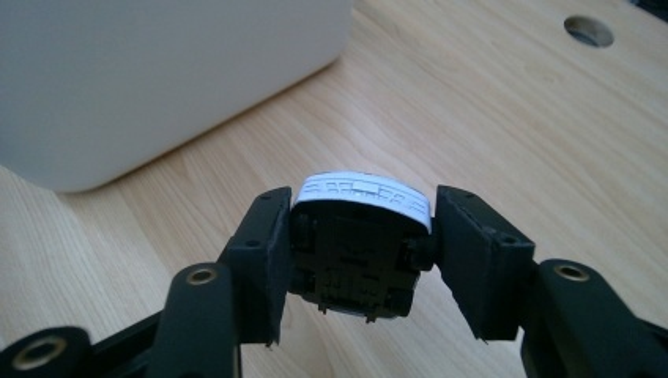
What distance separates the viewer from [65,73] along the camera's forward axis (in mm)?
145

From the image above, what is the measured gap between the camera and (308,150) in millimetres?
243

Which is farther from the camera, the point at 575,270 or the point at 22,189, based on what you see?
the point at 22,189

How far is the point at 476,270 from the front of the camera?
76mm

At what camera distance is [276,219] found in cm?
8.3

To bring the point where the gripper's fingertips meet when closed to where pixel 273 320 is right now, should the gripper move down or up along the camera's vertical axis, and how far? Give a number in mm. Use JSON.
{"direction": "down", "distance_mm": 22}

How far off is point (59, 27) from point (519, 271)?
175 mm

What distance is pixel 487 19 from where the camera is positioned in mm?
336

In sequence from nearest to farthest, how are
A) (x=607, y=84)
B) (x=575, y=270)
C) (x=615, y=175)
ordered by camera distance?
1. (x=575, y=270)
2. (x=615, y=175)
3. (x=607, y=84)

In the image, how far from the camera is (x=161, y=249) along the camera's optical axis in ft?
0.657

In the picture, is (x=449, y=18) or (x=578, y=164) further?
(x=449, y=18)

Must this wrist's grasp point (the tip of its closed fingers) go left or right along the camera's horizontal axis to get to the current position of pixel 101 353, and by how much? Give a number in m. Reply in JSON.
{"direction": "left", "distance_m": 0.049}

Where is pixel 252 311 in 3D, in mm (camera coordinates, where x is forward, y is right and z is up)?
(72, -17, -26)

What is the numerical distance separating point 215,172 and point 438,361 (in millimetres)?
177

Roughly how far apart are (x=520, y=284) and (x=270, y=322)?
0.053 m

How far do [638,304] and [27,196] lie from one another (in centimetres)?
38.1

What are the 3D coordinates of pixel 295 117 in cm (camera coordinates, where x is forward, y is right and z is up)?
(25.6, -2.8, 5.4)

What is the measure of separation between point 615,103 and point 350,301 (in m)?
0.322

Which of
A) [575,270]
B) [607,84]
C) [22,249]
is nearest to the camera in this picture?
[575,270]

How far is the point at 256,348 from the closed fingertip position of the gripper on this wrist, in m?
0.114

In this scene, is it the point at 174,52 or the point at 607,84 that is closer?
the point at 174,52

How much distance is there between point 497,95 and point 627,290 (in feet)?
0.548

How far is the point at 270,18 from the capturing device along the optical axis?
196mm

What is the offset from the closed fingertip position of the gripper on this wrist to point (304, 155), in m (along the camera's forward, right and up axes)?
(0.129, -0.029, 0.030)

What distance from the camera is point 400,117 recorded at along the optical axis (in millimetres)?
265

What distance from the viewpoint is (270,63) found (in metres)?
0.224

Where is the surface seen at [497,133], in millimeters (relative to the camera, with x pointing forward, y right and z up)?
(266, 128, 44)
